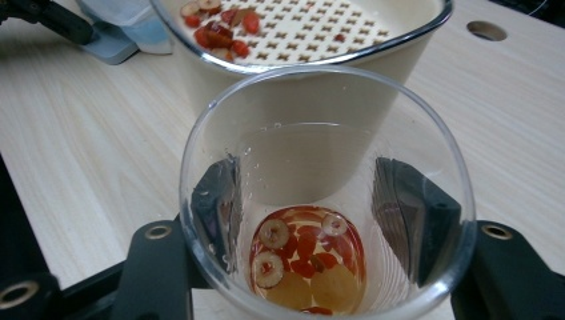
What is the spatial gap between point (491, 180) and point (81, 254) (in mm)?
317

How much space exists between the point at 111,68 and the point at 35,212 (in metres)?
0.17

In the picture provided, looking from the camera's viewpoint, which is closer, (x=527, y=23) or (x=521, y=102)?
(x=521, y=102)

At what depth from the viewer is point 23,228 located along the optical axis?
0.20 metres

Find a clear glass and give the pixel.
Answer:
[401,134]

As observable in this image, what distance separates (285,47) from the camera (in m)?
0.16

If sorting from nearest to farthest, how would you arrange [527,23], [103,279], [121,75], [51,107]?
[103,279], [51,107], [121,75], [527,23]

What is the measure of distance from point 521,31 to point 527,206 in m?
0.28

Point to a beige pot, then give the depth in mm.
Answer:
(415, 40), 129 mm

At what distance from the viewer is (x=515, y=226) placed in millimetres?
218

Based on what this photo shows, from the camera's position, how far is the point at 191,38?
162 millimetres

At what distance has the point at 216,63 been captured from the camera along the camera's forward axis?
88mm

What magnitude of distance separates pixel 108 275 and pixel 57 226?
0.18 meters

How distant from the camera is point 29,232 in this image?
201mm

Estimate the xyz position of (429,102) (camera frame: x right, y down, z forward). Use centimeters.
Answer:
(15.1, -6.0, 29.2)

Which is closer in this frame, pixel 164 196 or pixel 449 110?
pixel 164 196

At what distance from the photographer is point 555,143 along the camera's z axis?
26.6cm

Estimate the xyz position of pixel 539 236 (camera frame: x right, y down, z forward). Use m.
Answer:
(0.192, 0.056, 0.214)

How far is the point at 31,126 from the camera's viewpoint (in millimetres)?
258
